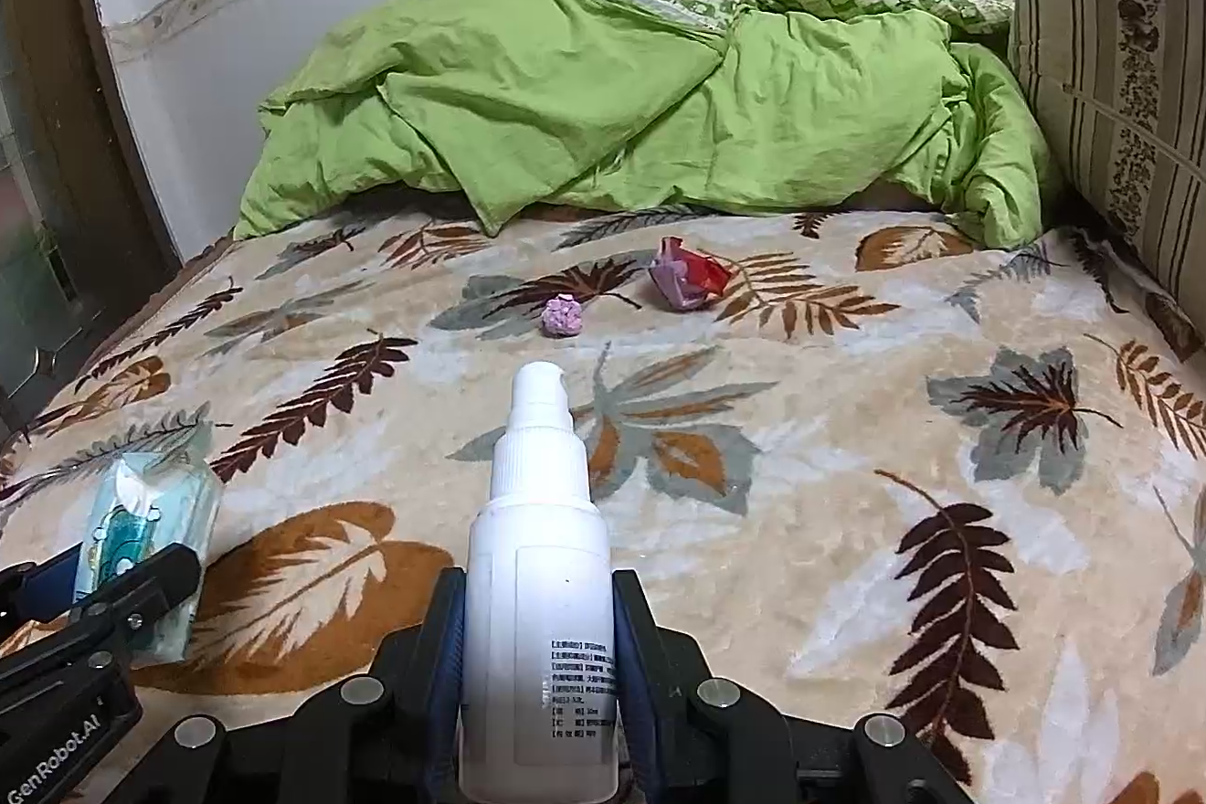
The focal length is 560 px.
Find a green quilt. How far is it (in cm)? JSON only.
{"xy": [635, 80], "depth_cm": 50.7}
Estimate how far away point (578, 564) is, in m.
0.10
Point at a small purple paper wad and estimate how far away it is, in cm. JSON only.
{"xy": [564, 315], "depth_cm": 36.8}
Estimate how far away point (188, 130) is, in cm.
90.1
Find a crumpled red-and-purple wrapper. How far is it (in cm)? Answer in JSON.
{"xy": [687, 274], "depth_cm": 35.4}
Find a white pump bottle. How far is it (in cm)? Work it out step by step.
Location: (539, 592)
Edge pixels: (467, 585), (612, 585)
Size in pixels = 612 - 467 = 145 px
Actual size ≈ 2.7 cm
Depth = focal length * actual size / size in pixels = 560 * 2.7 / 145 = 10.4 cm
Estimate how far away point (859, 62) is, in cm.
43.0
